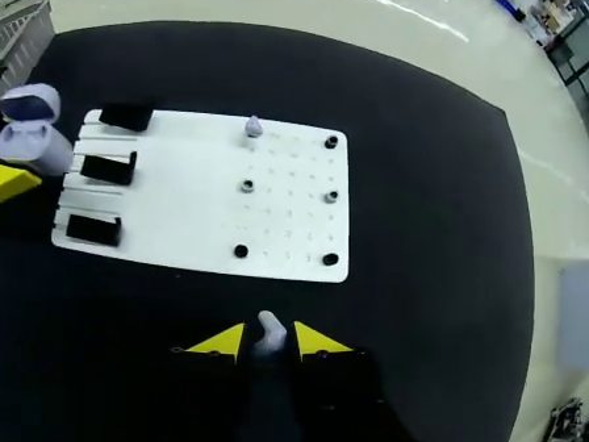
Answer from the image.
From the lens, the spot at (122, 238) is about twenty-two centimetres away.
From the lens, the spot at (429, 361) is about twenty-five centimetres away.
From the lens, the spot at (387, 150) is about thirty-one centimetres away.
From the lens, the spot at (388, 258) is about twenty-seven centimetres away.
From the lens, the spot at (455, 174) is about thirty-two centimetres away.
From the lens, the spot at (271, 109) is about twenty-nine centimetres away.
